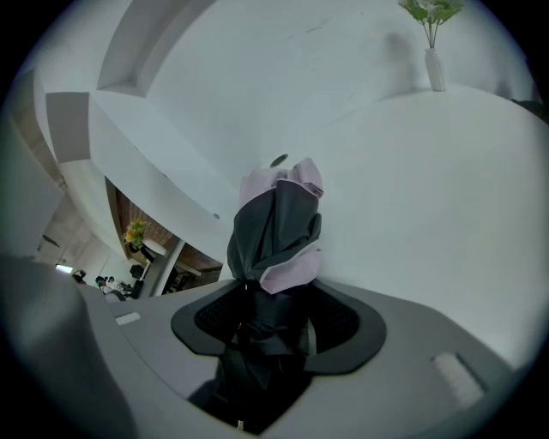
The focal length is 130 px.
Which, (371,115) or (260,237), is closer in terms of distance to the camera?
(260,237)

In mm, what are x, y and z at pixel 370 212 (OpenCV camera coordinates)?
(104, -6, 123)

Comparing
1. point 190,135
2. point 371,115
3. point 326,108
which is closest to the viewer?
point 371,115

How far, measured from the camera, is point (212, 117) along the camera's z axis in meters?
0.360

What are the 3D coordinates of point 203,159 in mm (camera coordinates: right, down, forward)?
(-303, -247, 481)

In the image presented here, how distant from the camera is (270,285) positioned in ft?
0.274

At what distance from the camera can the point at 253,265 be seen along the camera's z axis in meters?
0.085

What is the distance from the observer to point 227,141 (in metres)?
0.428

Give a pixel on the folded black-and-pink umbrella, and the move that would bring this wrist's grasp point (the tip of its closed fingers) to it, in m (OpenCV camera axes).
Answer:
[279,225], offset (0.010, -0.047, -0.015)

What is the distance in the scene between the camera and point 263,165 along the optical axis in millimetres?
452

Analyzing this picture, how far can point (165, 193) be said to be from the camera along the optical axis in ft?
1.284

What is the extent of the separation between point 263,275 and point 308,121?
45.6cm

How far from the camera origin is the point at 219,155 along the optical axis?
47.1 centimetres

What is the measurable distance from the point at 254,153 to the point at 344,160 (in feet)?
1.161

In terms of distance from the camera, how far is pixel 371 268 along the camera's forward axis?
0.092 meters

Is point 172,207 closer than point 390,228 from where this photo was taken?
No

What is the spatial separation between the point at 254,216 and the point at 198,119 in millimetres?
517

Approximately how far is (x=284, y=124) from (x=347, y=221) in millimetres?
393
